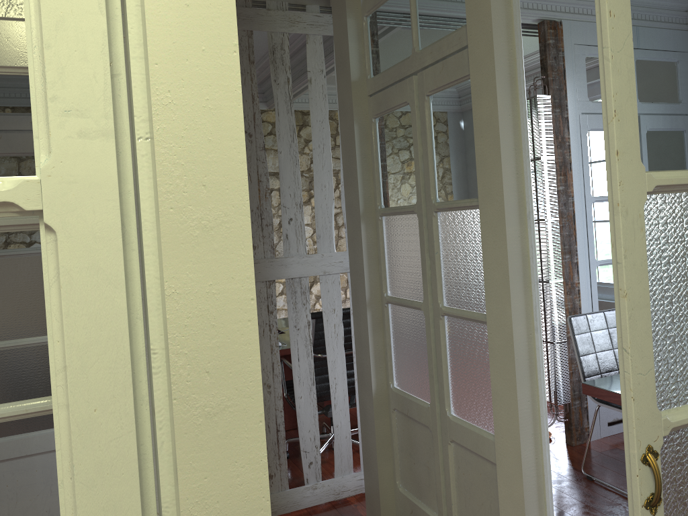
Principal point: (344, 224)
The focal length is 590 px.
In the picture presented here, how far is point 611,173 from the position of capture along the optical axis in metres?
1.03

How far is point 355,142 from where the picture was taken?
294 cm

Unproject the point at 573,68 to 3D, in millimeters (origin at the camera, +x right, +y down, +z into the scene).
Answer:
(1524, -1035, 3951)

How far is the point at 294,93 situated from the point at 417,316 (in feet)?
11.0

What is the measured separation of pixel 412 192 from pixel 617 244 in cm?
164

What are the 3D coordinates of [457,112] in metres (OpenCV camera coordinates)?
(0.44, -0.43, 2.29)

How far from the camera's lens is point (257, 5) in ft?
10.7

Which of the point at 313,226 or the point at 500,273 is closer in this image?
the point at 500,273

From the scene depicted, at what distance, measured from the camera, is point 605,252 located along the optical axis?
405 centimetres

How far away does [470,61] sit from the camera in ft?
6.69

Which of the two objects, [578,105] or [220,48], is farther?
[578,105]

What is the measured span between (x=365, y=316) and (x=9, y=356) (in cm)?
165

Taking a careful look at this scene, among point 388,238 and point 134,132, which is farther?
point 388,238

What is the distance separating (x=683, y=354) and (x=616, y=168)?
377 millimetres

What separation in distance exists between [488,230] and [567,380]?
2.30 meters

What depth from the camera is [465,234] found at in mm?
2294

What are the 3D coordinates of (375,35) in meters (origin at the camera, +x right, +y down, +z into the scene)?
(0.15, -0.92, 2.88)

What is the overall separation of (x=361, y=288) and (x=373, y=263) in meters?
0.14

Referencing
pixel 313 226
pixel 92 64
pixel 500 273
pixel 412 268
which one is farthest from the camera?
pixel 313 226

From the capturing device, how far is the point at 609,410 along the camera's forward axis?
401 centimetres

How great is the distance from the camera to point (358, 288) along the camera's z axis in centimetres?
302

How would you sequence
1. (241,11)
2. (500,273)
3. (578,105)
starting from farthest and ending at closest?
(578,105), (241,11), (500,273)

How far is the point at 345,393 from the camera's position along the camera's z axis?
3.35m
